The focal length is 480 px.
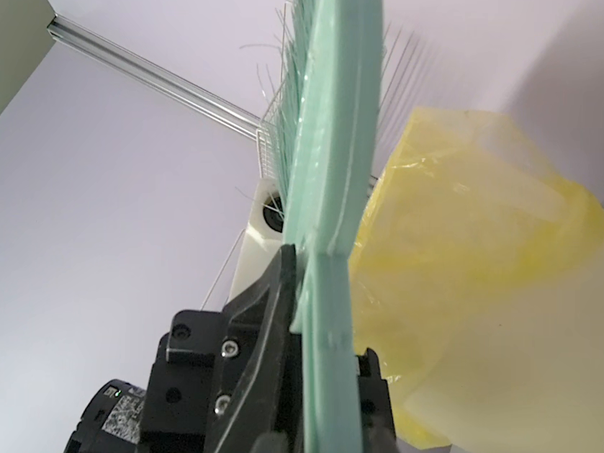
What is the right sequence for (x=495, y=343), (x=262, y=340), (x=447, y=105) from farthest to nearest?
(x=447, y=105) → (x=495, y=343) → (x=262, y=340)

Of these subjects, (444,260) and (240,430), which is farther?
(444,260)

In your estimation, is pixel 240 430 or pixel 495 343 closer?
pixel 240 430

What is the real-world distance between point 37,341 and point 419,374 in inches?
28.19

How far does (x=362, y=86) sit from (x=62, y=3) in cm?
101.2

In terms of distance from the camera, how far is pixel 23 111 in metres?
0.92

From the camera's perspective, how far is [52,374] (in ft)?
2.69

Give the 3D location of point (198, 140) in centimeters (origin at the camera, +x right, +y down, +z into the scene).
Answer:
(-19.3, -15.6, 91.0)

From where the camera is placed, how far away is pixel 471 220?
32.8 centimetres

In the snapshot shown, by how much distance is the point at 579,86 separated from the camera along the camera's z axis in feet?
1.57

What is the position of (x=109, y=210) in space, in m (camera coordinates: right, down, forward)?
(-0.340, -0.031, 0.877)

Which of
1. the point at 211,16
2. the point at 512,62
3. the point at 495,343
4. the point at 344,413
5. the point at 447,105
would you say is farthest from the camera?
the point at 211,16

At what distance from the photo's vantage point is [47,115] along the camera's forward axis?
0.91 m

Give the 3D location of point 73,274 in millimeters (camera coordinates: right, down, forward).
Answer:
(-387, 72, 852)

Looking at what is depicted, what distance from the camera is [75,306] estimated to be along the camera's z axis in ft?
2.76

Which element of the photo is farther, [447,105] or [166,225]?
[166,225]

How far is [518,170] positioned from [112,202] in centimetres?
72.0

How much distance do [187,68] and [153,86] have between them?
0.09 metres

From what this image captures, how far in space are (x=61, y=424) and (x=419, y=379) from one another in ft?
2.23

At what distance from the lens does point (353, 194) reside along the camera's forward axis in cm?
9.2

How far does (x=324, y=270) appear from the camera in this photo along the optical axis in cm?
9.6

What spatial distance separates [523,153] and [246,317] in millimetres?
284

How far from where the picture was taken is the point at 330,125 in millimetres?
89
